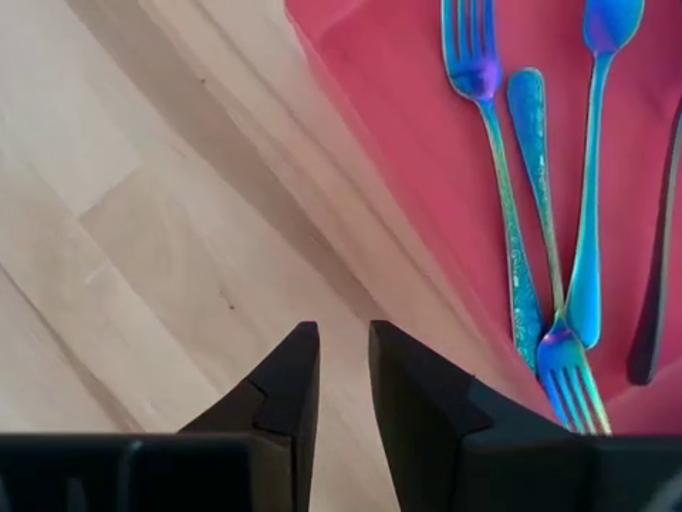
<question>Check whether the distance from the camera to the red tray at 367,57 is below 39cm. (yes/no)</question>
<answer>yes</answer>
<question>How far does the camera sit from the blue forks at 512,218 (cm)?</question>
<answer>23cm</answer>
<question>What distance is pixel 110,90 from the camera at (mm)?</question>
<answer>219mm</answer>
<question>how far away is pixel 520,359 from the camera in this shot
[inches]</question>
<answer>9in</answer>
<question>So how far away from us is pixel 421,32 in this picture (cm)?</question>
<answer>23cm</answer>
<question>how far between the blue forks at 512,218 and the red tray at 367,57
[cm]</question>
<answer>10cm</answer>
